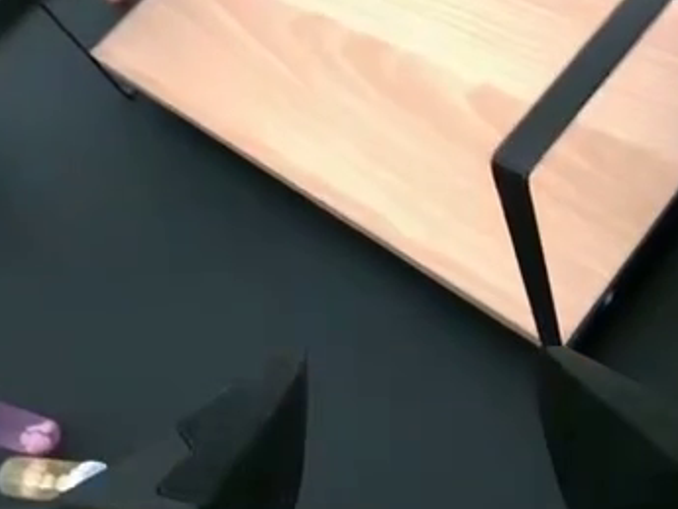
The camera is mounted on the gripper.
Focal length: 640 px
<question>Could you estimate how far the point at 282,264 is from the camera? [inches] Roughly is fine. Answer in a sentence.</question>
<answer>The range from the camera to the point at 282,264 is 15in.</answer>
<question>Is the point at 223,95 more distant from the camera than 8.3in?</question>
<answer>yes</answer>
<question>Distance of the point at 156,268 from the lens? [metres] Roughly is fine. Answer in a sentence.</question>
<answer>Measured from the camera, the point at 156,268 is 0.42m away.</answer>
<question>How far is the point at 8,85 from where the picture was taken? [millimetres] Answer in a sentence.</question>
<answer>In camera coordinates, the point at 8,85 has a depth of 576mm.</answer>
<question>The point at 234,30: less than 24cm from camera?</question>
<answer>no</answer>
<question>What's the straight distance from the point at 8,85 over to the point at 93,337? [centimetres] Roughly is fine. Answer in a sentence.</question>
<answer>Going straight from the point at 8,85 to the point at 93,337 covers 29cm.</answer>
